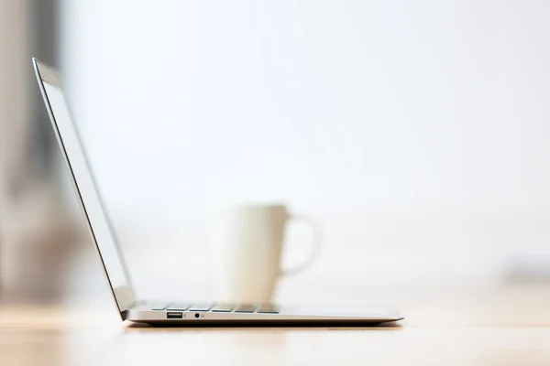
Planning a pinch grasp: is the white mug narrower than the 7 cm finger gap? Yes or no? Answer: no
width of the mug handle, in centimetres? Answer: 4.0
Tell me how far into the scene the laptop keyboard sits, measured from the camera. (in centimetres) Answer: 92.4
Can you tell how far the mug handle is from the camera, in centimetres? Answer: 101.7
What depth would a depth sensor at the camera report for the white mug, in centimetres? Answer: 98.2
